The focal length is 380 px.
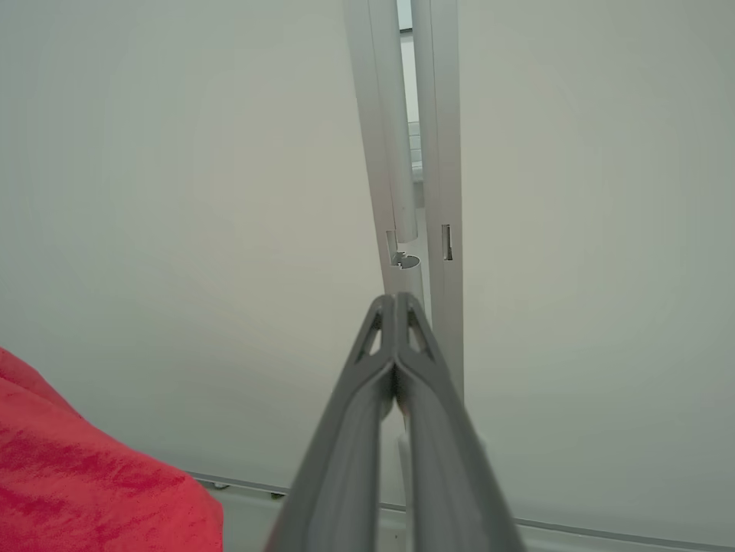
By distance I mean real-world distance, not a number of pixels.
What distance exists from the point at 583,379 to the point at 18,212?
2.106 ft

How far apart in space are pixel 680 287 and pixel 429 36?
0.923 feet

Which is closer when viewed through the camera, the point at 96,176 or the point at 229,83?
the point at 229,83

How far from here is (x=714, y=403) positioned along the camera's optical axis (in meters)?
0.336

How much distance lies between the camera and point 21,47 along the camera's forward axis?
0.354 metres

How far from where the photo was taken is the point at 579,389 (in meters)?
0.367

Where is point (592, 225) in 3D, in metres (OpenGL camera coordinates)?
(0.181, 0.041, -0.295)

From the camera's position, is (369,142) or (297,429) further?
(297,429)

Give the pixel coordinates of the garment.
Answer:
[5, 444]

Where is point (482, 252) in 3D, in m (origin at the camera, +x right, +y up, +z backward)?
(0.102, 0.020, -0.330)

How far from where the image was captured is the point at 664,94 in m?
0.245

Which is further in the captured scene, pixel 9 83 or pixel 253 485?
pixel 253 485

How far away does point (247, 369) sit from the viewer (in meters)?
0.460

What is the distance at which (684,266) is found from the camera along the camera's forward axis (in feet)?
0.953

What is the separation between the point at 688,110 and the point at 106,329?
24.90 inches

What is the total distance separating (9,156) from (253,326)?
321mm

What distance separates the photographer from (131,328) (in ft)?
1.573

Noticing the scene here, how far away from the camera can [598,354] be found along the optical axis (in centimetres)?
34.5
